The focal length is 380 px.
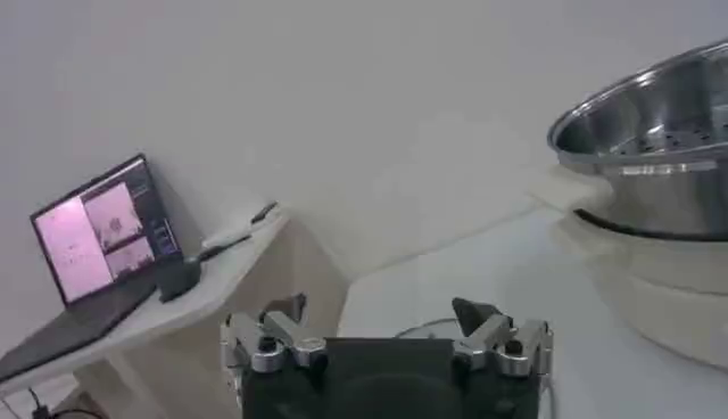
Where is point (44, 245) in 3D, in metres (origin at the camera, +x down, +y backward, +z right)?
(0.087, -0.915, -0.778)

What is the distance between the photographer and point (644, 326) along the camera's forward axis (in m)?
0.37

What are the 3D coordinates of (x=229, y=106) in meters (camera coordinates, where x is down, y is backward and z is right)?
(-0.211, -0.764, -0.270)

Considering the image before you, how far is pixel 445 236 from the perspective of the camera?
0.79 m

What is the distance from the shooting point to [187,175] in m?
0.84

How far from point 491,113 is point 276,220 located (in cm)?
46.3

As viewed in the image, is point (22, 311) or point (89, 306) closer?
point (89, 306)

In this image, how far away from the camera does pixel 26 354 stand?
27.05 inches

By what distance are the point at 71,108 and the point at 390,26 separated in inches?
28.28

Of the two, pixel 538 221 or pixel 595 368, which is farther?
pixel 538 221

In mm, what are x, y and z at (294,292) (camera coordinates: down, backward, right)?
(197, -903, -162)

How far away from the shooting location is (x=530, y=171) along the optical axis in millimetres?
713

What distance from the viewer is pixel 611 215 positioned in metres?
0.32

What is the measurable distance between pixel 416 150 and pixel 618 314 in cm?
42.9

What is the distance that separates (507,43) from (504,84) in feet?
0.22

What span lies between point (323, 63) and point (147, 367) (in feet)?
3.03

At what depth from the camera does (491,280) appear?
0.61 meters

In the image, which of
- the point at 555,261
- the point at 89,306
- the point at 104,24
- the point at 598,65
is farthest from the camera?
the point at 89,306

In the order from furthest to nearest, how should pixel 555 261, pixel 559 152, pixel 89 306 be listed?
pixel 89 306, pixel 555 261, pixel 559 152

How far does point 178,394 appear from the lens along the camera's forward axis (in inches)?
40.95

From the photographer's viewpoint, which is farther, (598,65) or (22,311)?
(22,311)

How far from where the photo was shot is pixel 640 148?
1.426 ft

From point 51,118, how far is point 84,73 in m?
0.15
